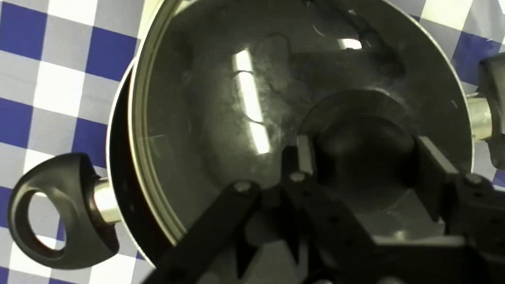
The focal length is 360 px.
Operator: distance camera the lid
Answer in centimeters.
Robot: 19.6 centimetres.
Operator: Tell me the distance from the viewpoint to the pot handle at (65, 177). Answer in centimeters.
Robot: 23.5 centimetres.
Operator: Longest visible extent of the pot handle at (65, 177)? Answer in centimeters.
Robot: 7.7 centimetres.
